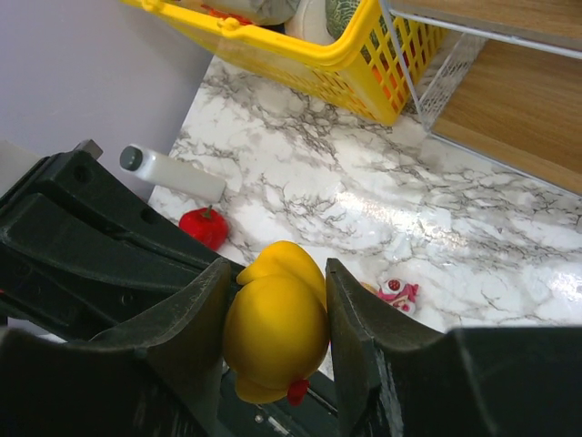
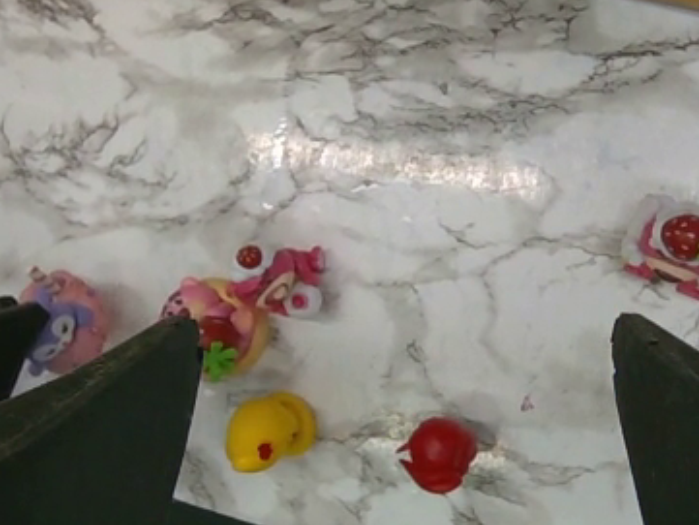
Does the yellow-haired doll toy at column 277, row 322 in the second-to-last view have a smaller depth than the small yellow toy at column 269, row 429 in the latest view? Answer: Yes
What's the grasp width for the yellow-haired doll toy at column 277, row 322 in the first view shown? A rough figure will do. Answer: 0.04 m
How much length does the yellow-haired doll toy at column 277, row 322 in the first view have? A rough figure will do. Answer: 0.06 m
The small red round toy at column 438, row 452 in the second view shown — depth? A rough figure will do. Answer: 0.38 m
